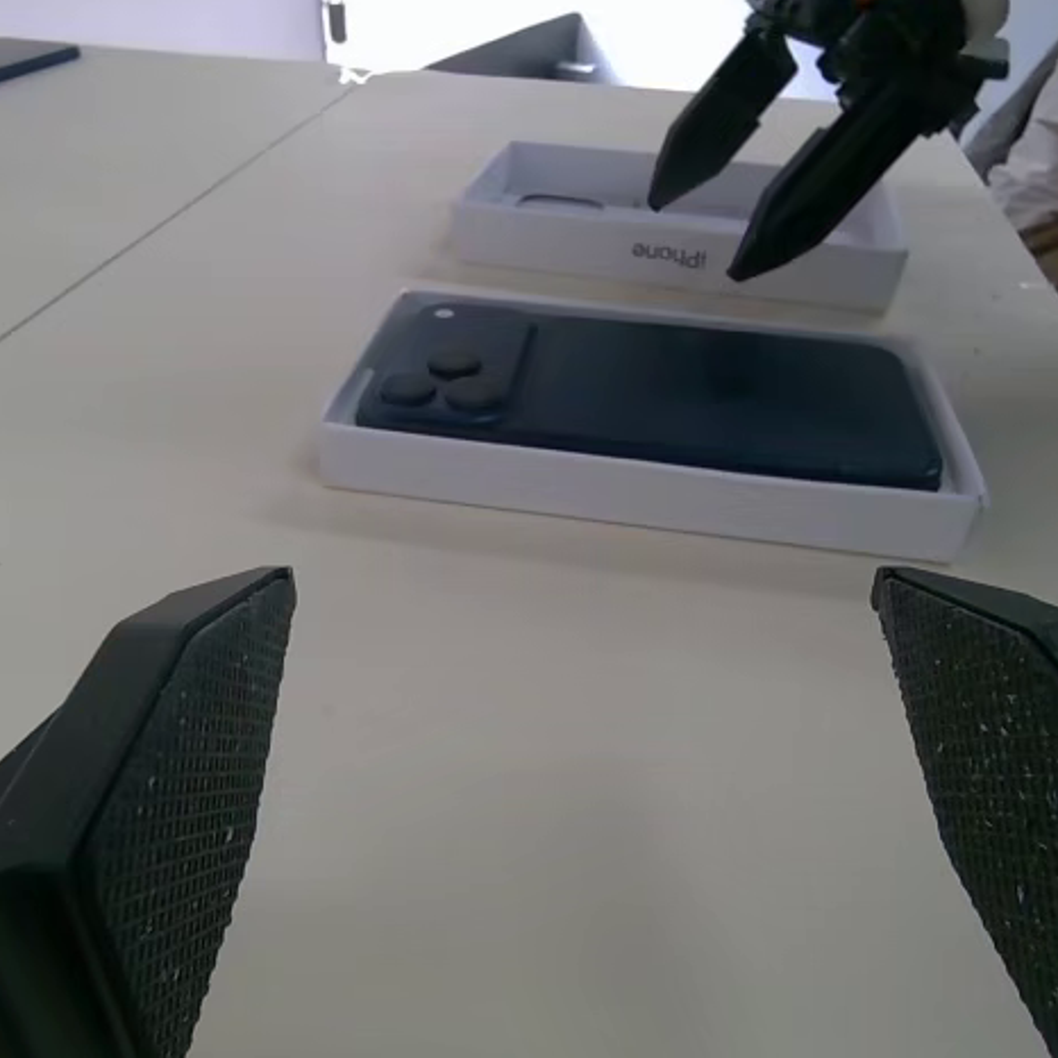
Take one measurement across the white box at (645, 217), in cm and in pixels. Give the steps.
Real span ≈ 18.6 cm
Edge pixels: (461, 196), (906, 248)
Apparent span = √((906 - 461)² + (248 - 196)²) = 448 px
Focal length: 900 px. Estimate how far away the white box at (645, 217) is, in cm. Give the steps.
Depth = focal length · real span / apparent span = 900 · 18.6 / 448 = 37.4 cm
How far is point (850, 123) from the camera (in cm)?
28.6
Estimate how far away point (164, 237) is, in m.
0.403
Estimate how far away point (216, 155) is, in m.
0.502
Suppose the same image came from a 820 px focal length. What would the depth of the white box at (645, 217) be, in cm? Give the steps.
Depth = focal length · real span / apparent span = 820 · 18.6 / 448 = 34.0 cm
